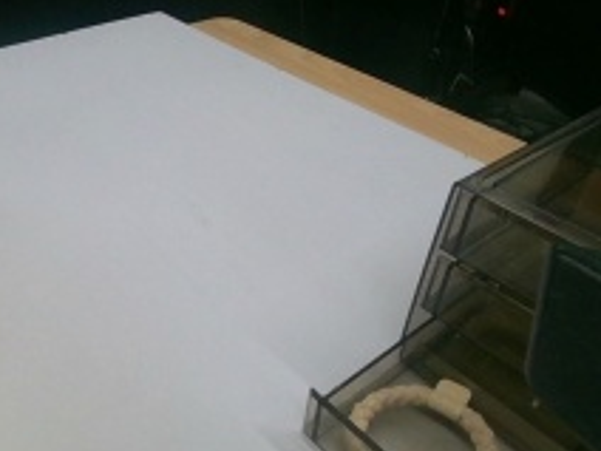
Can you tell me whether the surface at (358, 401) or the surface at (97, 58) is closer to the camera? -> the surface at (358, 401)
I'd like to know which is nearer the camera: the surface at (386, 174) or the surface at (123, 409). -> the surface at (123, 409)
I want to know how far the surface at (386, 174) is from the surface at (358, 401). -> 20.9 centimeters
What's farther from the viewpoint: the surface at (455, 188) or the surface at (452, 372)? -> the surface at (452, 372)
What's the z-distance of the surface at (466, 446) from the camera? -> 27.5 centimeters
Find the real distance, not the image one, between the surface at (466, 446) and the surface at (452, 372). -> 3.9 centimeters
